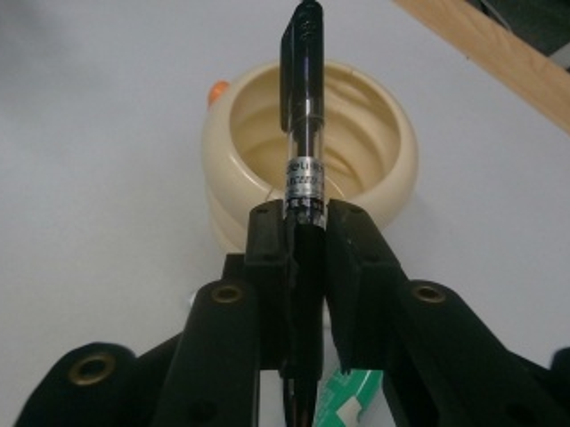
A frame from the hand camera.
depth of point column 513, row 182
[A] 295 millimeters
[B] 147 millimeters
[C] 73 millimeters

A

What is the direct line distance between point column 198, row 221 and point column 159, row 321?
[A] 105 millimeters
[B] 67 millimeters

B

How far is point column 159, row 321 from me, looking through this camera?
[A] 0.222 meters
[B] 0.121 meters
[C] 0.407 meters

A

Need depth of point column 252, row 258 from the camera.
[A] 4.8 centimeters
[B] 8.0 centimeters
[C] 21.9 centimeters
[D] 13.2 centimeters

B

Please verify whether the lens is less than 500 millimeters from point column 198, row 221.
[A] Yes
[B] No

A

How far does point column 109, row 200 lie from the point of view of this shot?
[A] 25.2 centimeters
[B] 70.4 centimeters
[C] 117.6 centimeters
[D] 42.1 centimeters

A

